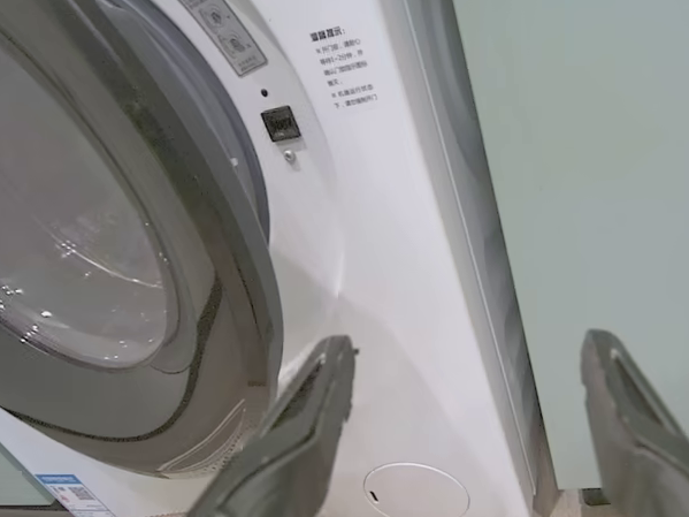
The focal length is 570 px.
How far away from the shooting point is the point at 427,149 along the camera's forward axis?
36.7 cm

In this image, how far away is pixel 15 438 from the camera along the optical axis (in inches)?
28.08

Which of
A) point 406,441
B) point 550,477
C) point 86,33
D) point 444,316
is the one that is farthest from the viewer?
point 550,477

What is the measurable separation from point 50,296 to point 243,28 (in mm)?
333

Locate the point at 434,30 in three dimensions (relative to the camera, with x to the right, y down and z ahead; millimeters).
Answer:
(54, -138, 335)

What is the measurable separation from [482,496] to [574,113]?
400mm

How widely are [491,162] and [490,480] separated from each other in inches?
13.10

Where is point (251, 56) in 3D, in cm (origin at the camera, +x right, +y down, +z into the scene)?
(-5.9, -13.1, 38.5)

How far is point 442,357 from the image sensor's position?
45.7cm

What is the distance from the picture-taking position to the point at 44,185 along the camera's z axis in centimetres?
51.9

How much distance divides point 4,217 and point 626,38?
52.8 cm

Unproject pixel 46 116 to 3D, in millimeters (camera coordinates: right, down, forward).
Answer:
(-222, -107, 471)

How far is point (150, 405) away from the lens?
52.2cm

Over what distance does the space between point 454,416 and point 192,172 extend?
1.021 feet

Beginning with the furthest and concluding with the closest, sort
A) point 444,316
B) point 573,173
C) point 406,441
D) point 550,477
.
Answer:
point 550,477 → point 406,441 → point 444,316 → point 573,173

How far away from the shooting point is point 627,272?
37.2 centimetres

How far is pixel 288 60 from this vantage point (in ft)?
1.216

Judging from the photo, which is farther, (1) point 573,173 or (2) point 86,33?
(1) point 573,173

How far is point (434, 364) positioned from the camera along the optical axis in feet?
1.522

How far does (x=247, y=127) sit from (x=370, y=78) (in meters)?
0.108

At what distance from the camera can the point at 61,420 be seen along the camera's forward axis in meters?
0.578

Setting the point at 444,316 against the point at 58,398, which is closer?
the point at 444,316

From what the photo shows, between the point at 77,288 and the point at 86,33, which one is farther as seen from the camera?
the point at 77,288
